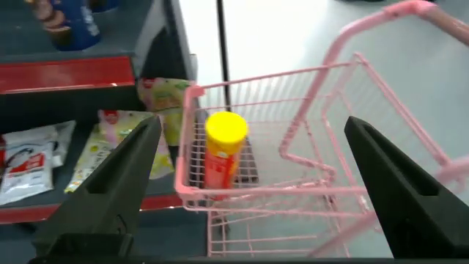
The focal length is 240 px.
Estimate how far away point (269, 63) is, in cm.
204.8
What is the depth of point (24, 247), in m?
0.947
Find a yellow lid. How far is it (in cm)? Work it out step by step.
Pixel: (225, 124)
Endpoints: (208, 117), (243, 139)
Size in the image = √((243 − 208)² + (139 − 117)²) = 41 px
Actual size ≈ 6.9 cm
Distance = focal length × actual size / size in the image = 240 × 6.9 / 41 = 40.4 cm
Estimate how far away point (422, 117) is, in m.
1.599
